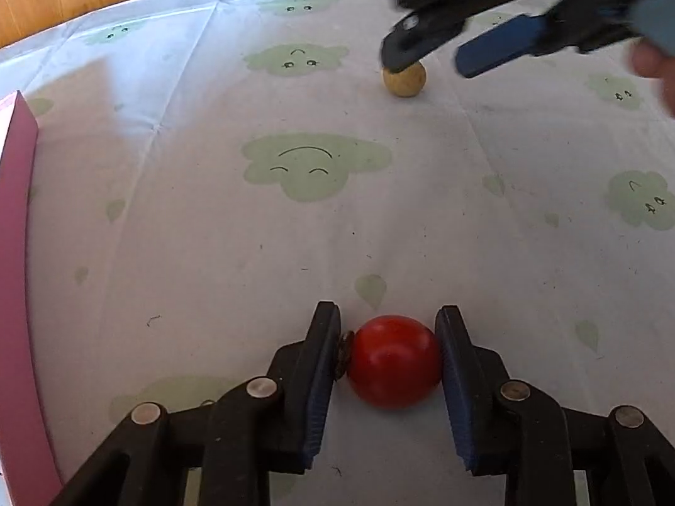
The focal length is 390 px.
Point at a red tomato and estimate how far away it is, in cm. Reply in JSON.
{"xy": [396, 356], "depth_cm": 10.0}
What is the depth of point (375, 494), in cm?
9.0
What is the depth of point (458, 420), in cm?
7.9
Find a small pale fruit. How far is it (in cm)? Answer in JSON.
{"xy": [406, 83], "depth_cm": 20.5}
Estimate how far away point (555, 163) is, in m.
0.191
